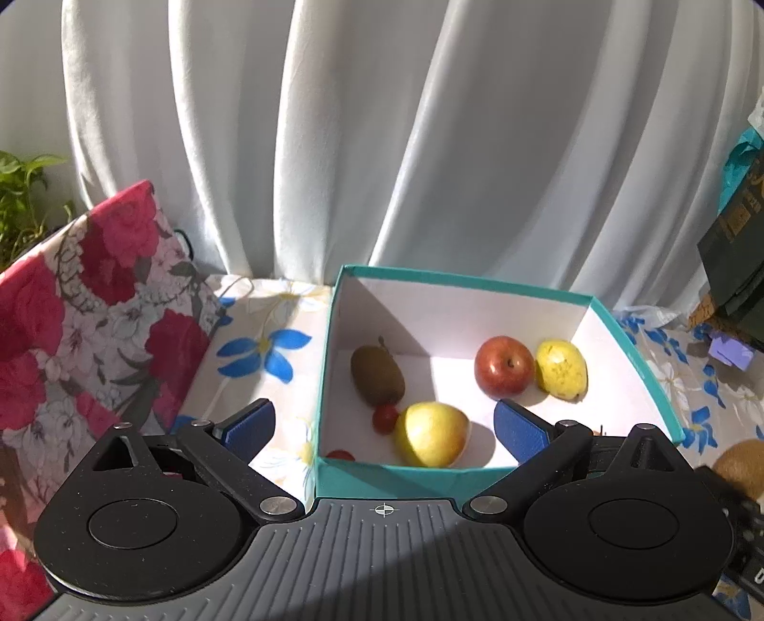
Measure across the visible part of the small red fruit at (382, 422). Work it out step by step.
True span ≈ 2.7 cm
Edges: (379, 433), (389, 404)
Span in the image = √((389 − 379)² + (433 − 404)²) = 31 px
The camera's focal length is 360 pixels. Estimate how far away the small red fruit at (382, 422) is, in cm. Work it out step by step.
Depth = focal length × true span / span in the image = 360 × 2.7 / 31 = 31.4 cm
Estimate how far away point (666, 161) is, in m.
0.38
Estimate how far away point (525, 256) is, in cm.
50.6
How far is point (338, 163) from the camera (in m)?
0.38
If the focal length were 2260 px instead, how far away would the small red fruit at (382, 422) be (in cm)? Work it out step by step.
Depth = focal length × true span / span in the image = 2260 × 2.7 / 31 = 196.8 cm
